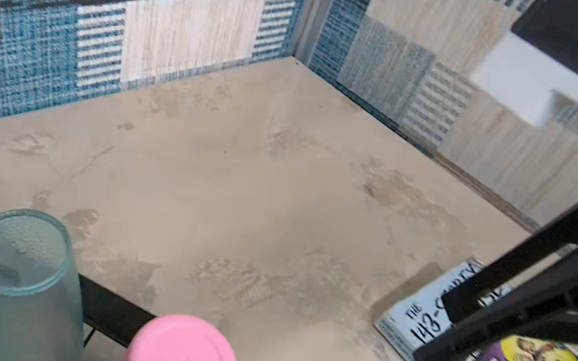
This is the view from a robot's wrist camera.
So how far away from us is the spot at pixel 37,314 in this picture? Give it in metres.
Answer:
0.22 metres.
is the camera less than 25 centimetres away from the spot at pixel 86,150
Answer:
No.
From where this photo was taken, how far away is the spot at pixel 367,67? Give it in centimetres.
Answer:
81 centimetres.
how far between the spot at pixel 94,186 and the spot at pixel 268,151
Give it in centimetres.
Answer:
24 centimetres.
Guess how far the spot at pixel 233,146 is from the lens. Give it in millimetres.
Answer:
593 millimetres.
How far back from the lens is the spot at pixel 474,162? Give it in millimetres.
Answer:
734 millimetres.
